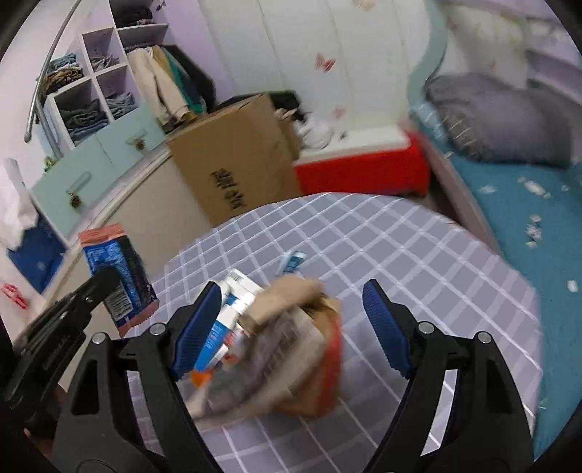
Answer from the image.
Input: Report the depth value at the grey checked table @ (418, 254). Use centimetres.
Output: approximately 22.6 centimetres
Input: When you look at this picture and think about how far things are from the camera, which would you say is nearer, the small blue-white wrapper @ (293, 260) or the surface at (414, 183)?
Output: the small blue-white wrapper @ (293, 260)
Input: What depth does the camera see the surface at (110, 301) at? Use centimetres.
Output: approximately 12.7 centimetres
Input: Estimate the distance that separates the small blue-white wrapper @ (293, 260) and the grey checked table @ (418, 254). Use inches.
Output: approximately 5.9 inches
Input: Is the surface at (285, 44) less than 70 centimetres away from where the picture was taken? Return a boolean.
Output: false
